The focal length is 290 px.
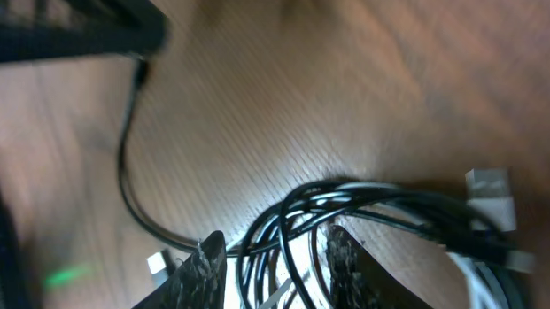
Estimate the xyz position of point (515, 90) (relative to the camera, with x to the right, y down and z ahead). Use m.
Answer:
(0.104, -0.028, 0.125)

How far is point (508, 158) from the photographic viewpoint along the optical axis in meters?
0.124

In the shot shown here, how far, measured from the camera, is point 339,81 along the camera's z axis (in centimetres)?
16.0

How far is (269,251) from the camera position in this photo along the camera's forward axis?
16.8cm

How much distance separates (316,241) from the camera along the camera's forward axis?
15.9 centimetres

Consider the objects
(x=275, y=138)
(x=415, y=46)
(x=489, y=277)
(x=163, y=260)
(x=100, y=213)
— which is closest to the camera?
(x=489, y=277)

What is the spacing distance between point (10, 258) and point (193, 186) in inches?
10.36

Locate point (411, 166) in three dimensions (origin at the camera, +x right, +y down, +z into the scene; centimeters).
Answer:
(6.7, 0.6, 14.1)

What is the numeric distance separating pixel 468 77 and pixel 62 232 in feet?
1.128

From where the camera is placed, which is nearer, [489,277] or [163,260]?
[489,277]

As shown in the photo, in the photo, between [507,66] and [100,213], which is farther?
[100,213]

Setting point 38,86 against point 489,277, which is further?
point 38,86

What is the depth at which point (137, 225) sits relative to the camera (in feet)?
0.737

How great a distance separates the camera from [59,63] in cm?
29.6

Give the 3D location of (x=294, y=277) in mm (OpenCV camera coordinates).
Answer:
(10, 63, 146)

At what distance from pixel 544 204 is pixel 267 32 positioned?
0.165 metres

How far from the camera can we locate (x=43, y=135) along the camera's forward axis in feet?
0.985

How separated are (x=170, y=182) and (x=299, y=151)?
104 mm

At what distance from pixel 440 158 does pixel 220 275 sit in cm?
11.2

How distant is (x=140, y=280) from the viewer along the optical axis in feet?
0.719

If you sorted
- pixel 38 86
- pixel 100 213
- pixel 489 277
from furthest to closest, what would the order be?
pixel 38 86 → pixel 100 213 → pixel 489 277

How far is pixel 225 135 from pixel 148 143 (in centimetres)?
7.5

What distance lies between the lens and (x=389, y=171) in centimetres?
14.5
